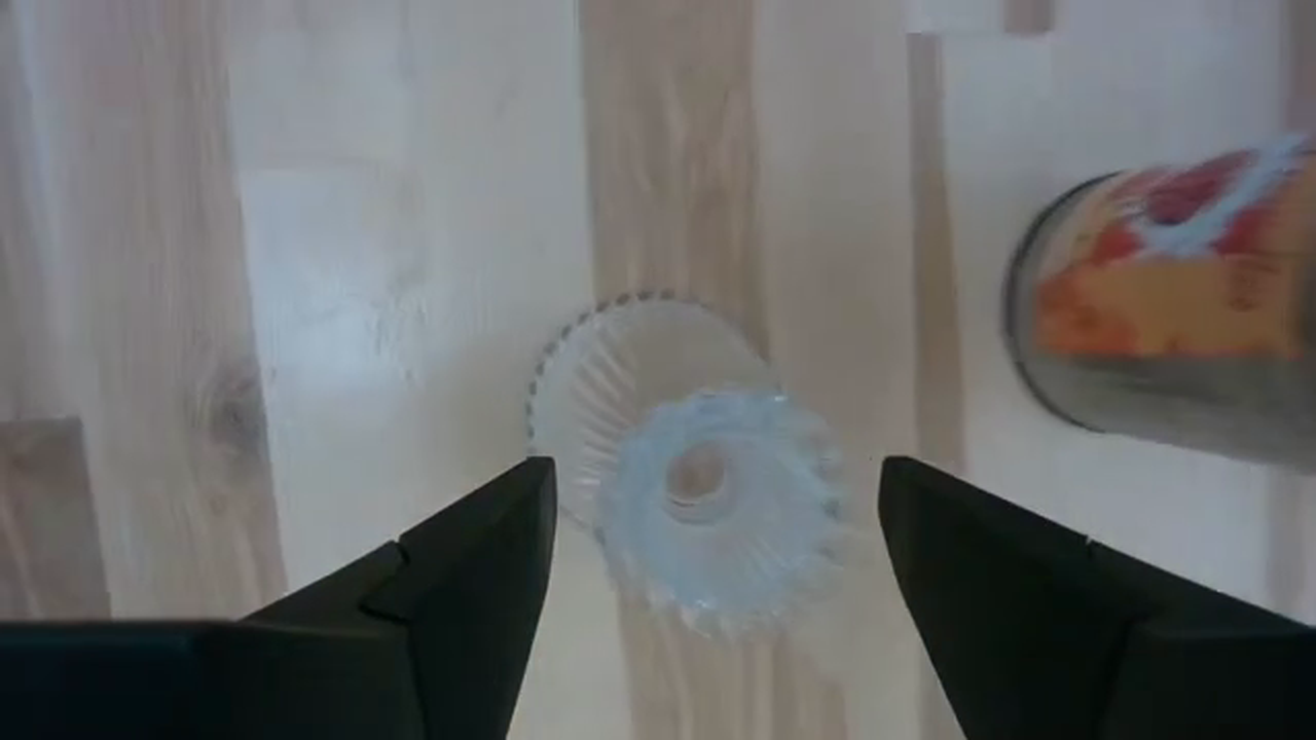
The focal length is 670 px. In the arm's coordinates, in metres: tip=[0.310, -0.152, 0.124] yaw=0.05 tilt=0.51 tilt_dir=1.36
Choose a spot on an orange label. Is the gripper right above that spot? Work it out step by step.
Orange label: pixel (1177, 247)
Spot straight below the gripper: (659, 483)
Gap right in the image: about 0.110 m
Gap up in the image: about 0.053 m
Image right, in the arm's axes = (cos(yaw), sin(yaw)) = (cos(0.05), sin(0.05)) = (0.999, 0.050)
Image up, in the arm's axes = (-sin(yaw), cos(yaw)) = (-0.050, 0.999)
Move = gap right * image right + gap up * image up = 0.110 * (0.999, 0.050) + 0.053 * (-0.050, 0.999) = (0.107, 0.058) m
New position = tip + move = (0.310, -0.152) + (0.107, 0.058) = (0.417, -0.094) m
Length of the move = sqrt(0.107^2 + 0.058^2) = 0.122 m
Lined up (within 0.02 m)? 0.122 >= 0.02, so no
